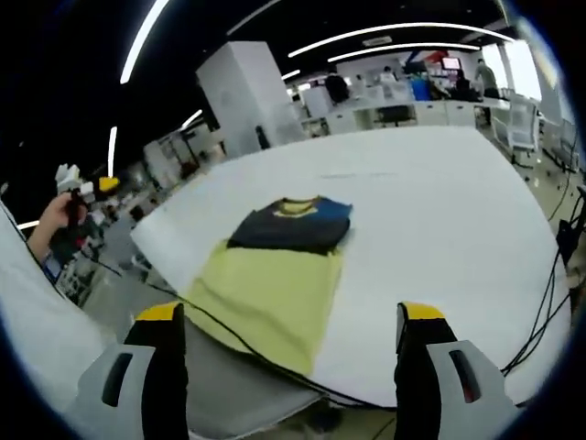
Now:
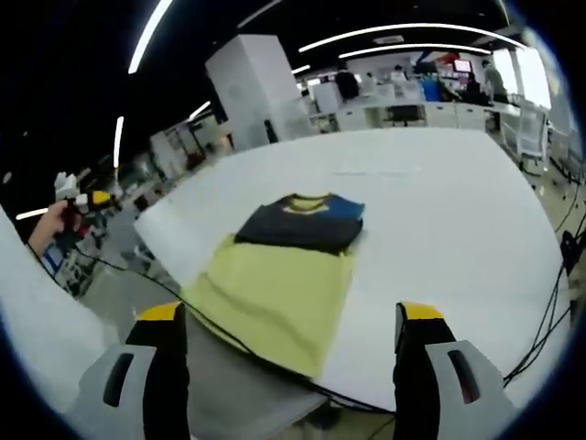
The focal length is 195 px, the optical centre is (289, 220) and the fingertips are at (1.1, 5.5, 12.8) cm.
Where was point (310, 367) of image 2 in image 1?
[303, 364]
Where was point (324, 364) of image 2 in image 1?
[315, 361]
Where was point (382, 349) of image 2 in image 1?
[375, 347]
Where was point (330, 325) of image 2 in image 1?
[321, 324]
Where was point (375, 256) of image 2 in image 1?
[363, 254]
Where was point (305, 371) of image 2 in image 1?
[297, 369]
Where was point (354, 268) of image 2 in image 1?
[343, 267]
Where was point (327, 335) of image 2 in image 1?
[318, 334]
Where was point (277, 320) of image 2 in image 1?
[270, 321]
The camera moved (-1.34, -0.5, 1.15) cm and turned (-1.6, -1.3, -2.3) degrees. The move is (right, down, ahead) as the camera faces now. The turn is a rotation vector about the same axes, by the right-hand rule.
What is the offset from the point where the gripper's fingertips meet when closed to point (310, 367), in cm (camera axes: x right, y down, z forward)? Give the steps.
Match in image 1: (303, 364)
Lens distortion: too large to triangulate
Depth ≈ 20.6 cm
Right of the camera ≈ 2.9 cm
Down from the camera ≈ 19.7 cm
From the fingertips = (right, down, depth) - fingertips = (2.9, 19.7, 20.6) - (1.1, 5.5, 12.8) = (1.8, 14.2, 7.8) cm
Between the fingers? no
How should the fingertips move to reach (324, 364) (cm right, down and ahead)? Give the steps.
Match in image 1: (315, 361)
Lens distortion: too large to triangulate
Depth ≈ 20.5 cm
Right of the camera ≈ 4.7 cm
Down from the camera ≈ 19.3 cm
From the fingertips = (right, down, depth) - fingertips = (4.7, 19.3, 20.5) - (1.1, 5.5, 12.8) = (3.6, 13.8, 7.7) cm
Between the fingers? no
